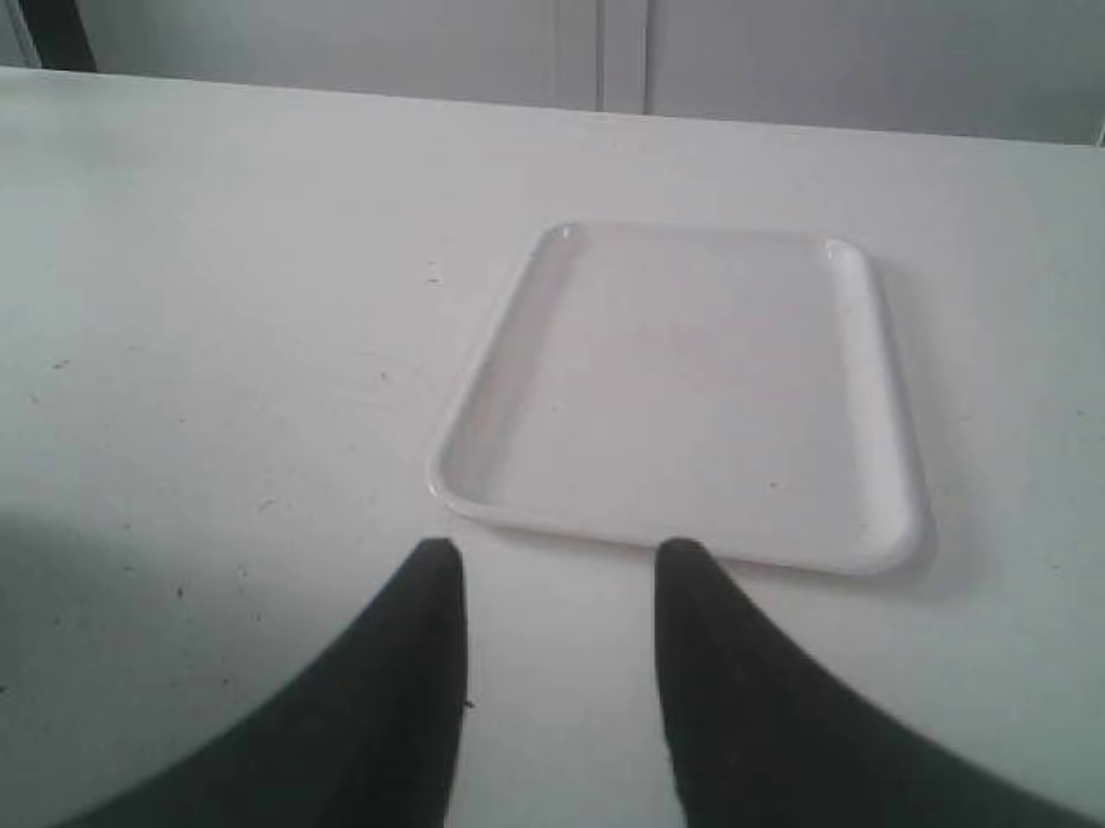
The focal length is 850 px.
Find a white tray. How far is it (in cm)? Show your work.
Position in the image: (682, 399)
Endpoints: (482, 357), (905, 417)
Size in the image = √((905 - 482)² + (417 - 357)²) = 427 px
Physical size ≈ 19.1 cm
Distance = focal length × physical size / size in the image = 850 × 19.1 / 427 = 38.0 cm
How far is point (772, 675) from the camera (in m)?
0.08
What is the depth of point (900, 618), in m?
0.28
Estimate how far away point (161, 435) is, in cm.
37.7
